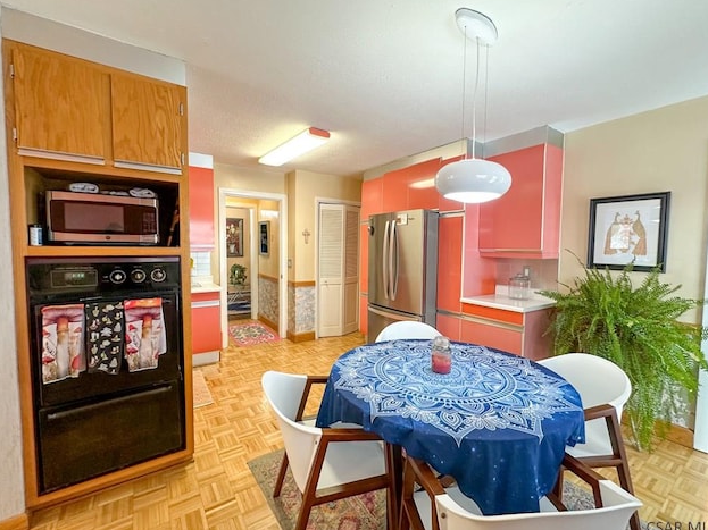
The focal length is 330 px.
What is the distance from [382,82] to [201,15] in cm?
102

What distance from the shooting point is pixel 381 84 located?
205 cm

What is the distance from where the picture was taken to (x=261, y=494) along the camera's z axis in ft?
5.75

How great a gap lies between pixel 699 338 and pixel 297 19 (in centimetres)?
300

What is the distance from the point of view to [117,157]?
65.2 inches

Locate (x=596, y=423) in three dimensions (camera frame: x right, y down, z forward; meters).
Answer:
(1.21, 0.79, 1.62)

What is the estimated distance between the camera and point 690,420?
2.21m

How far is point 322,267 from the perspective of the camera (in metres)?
4.61

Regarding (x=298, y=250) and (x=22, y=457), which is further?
(x=298, y=250)

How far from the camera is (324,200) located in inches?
179

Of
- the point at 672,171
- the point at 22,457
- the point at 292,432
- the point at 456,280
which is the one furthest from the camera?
the point at 456,280

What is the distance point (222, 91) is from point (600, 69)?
2308 mm

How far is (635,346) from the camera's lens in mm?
2076

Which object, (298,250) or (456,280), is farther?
(298,250)

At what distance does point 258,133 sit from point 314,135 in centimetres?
54

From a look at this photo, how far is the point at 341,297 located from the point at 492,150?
2.75 meters

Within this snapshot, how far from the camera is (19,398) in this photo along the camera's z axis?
1499 mm

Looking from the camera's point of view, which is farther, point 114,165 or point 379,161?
point 379,161

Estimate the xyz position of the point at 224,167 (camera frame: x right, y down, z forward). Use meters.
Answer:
(-1.63, -1.23, 4.11)

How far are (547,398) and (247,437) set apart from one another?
1.92m

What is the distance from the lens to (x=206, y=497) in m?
1.72

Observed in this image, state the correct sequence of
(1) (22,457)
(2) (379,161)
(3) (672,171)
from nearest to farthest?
1. (1) (22,457)
2. (3) (672,171)
3. (2) (379,161)

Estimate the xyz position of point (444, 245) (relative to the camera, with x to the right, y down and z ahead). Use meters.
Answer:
(0.92, -0.20, 3.27)
